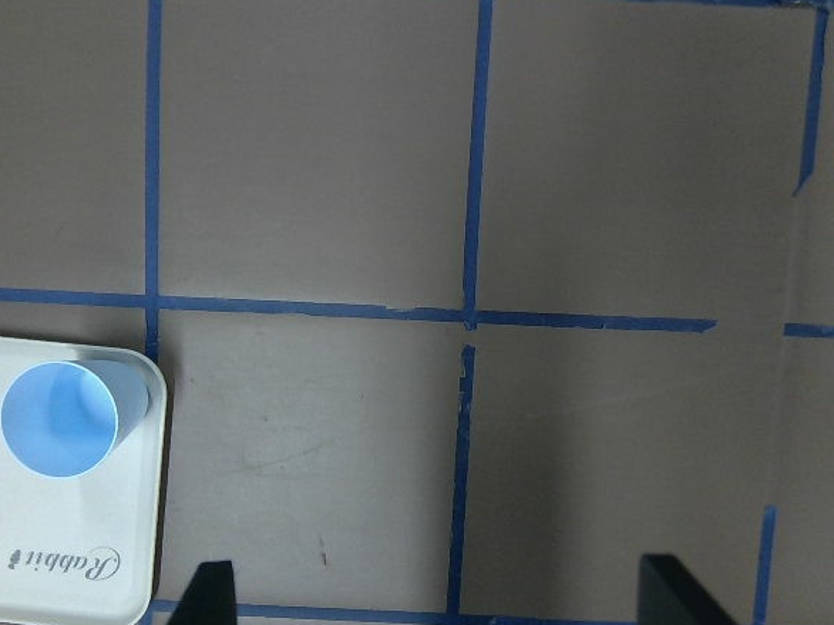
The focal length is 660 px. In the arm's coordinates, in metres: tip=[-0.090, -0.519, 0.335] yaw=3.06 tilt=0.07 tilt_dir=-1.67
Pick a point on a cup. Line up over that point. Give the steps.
Cup: at (70, 410)
Where the gripper would land: (402, 389)
Gap right in the image ~ -0.245 m
Gap up in the image ~ -0.008 m
Image right, in the arm's axes = (cos(yaw), sin(yaw)) = (cos(3.06), sin(3.06)) = (-0.997, 0.082)
Image up, in the arm's axes = (-sin(yaw), cos(yaw)) = (-0.082, -0.997)
Move = gap right * image right + gap up * image up = -0.245 * (-0.997, 0.082) + (-0.008) * (-0.082, -0.997) = (0.245, -0.012) m
Target = tip + move = (-0.090, -0.519) + (0.245, -0.012) = (0.155, -0.531) m
Distance to move = sqrt(0.245**2 + (-0.012)**2) = 0.245 m
Lined up before the move (within 0.02 m)? 0.245 >= 0.02, so no
